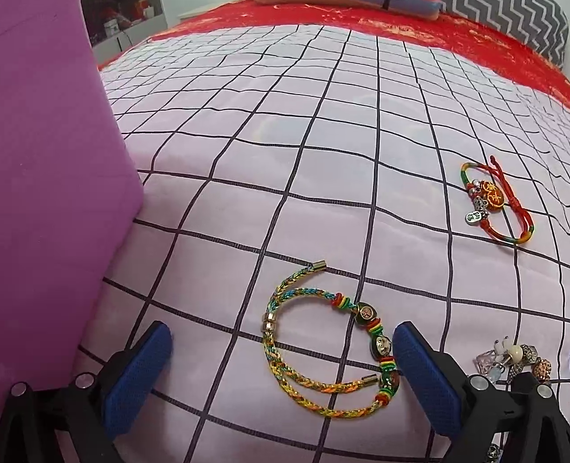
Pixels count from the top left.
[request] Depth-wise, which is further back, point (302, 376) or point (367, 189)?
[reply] point (367, 189)
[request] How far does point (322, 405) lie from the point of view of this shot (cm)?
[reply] 8.7
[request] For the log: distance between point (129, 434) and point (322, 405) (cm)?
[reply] 8.1
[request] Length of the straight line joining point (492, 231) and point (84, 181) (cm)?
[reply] 20.8
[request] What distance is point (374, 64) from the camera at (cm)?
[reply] 27.2
